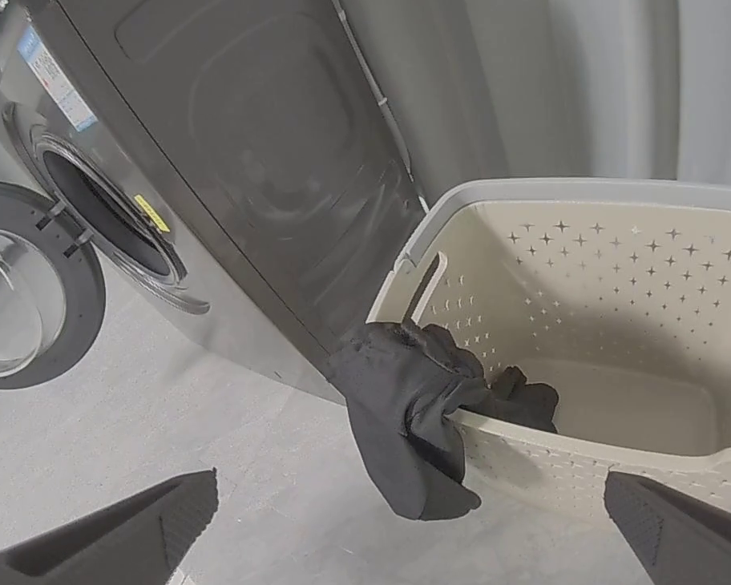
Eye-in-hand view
What's the distance to the spot at (514, 168) from the camera position?
(A) 77.5 centimetres
(B) 149.6 centimetres
(C) 40.1 centimetres
(D) 288.9 centimetres
(A) 77.5 centimetres
Guess how far the spot at (420, 275) is from the lens.
(A) 64.2 centimetres
(B) 43.1 centimetres
(B) 43.1 centimetres
Is the spot at (250, 451) less than 40 centimetres from the camera?
(A) No
(B) Yes
(A) No
If I'm looking through this camera, how far away is the spot at (28, 339)?
(A) 114.5 centimetres
(B) 284.3 centimetres
(C) 180.4 centimetres
(D) 72.7 centimetres
(D) 72.7 centimetres
Could you estimate how far the spot at (637, 459) is from the camera?
(A) 15.1 centimetres
(B) 64.7 centimetres
(C) 24.5 centimetres
(D) 39.8 centimetres
(C) 24.5 centimetres
Does the spot at (683, 382) or the spot at (94, 275) sit farther from the camera?
(A) the spot at (94, 275)
(B) the spot at (683, 382)
(A) the spot at (94, 275)
